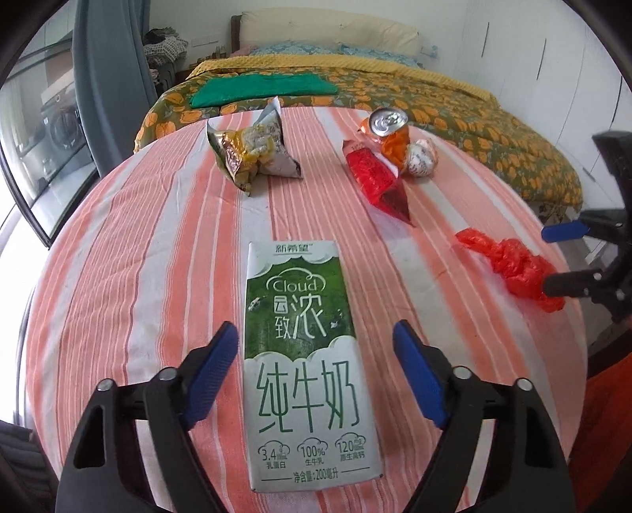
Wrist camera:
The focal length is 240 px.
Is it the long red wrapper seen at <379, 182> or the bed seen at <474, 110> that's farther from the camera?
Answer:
The bed.
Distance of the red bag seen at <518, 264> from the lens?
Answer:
0.149m.
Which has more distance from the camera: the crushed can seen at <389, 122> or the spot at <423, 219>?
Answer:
The crushed can seen at <389, 122>.
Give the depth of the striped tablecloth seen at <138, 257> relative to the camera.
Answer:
0.163m.
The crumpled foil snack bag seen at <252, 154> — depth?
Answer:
0.192m.
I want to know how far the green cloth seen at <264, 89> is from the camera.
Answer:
0.448m.
